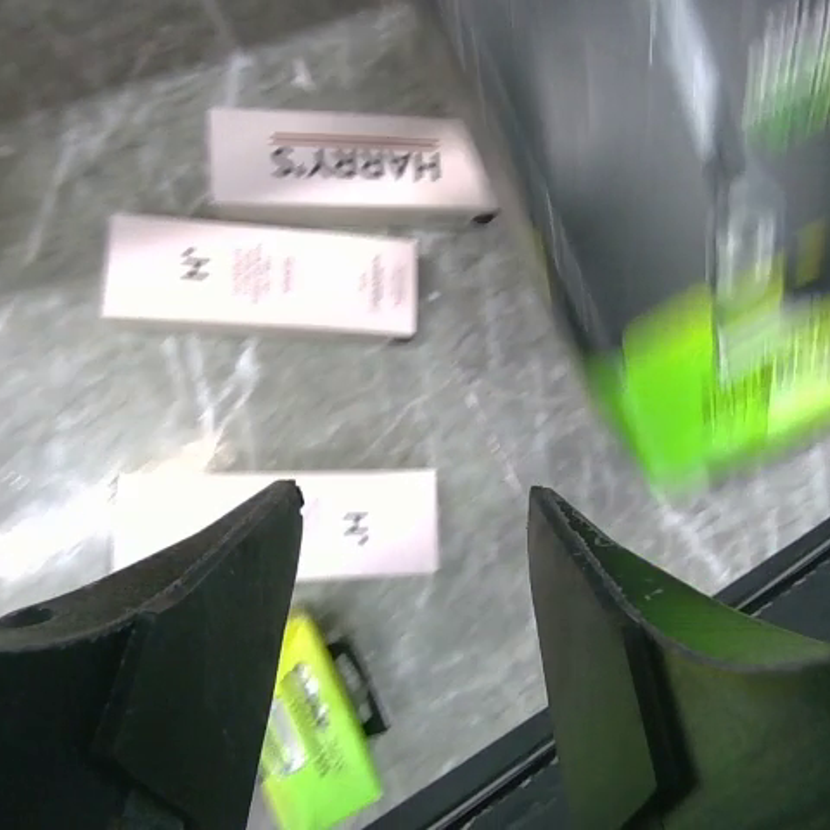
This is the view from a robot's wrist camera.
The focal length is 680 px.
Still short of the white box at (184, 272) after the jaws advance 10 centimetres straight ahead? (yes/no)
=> Yes.
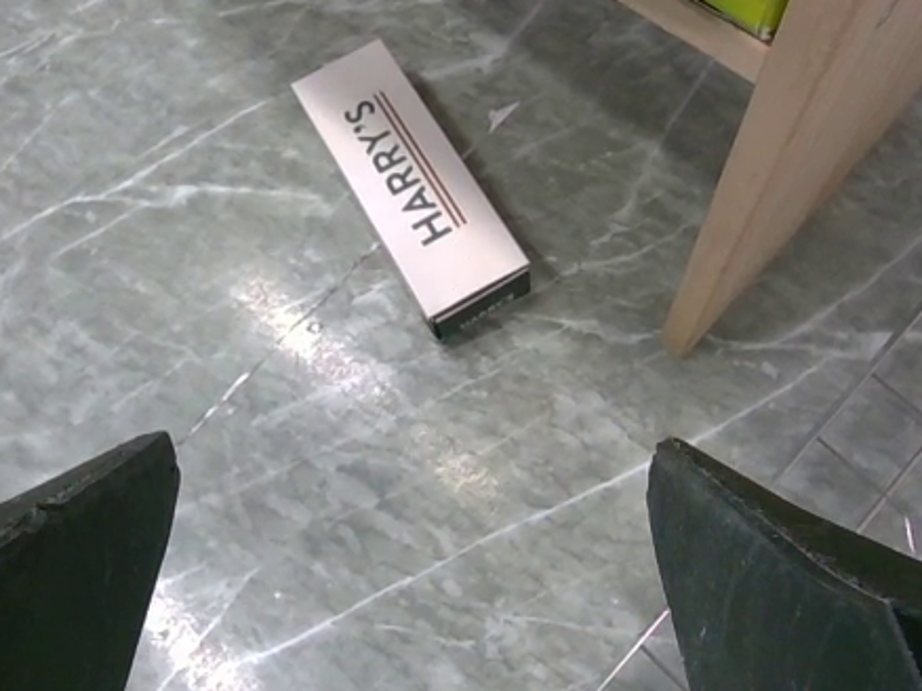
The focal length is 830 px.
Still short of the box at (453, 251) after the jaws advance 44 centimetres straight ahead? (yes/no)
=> No.
